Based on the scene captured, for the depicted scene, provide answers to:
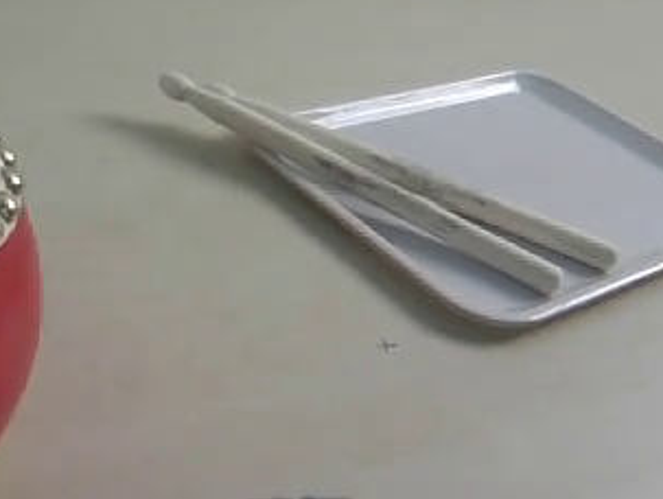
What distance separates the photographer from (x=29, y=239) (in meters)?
0.31

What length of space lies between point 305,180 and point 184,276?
0.11 metres

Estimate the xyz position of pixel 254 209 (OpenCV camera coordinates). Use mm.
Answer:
(-37, -19, 515)

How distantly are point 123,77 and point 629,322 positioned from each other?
30.1cm

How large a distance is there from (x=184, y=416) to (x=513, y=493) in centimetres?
12.2

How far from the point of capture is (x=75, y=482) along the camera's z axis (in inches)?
13.68

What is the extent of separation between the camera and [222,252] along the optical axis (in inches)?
18.80

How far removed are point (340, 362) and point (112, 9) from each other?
1.121 ft

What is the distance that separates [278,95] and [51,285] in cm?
23.7

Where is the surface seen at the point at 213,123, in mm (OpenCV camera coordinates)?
(-64, -68, 580)

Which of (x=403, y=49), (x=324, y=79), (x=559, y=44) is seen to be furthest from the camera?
(x=559, y=44)

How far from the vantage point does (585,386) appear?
0.46m

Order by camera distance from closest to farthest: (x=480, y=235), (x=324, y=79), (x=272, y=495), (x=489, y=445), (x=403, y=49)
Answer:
(x=272, y=495)
(x=489, y=445)
(x=480, y=235)
(x=324, y=79)
(x=403, y=49)

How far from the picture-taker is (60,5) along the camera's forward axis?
66.4 centimetres

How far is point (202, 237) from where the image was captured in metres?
0.48

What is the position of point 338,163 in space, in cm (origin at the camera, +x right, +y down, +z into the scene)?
(0.3, -4.3, 53.5)

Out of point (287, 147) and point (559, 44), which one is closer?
point (287, 147)

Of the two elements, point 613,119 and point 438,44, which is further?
point 438,44

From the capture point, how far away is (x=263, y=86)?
631 mm

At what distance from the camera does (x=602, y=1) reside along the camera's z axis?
91.3cm

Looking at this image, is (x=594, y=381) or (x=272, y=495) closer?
(x=272, y=495)

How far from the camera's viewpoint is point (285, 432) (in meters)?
0.39

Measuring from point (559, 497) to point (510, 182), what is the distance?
241mm
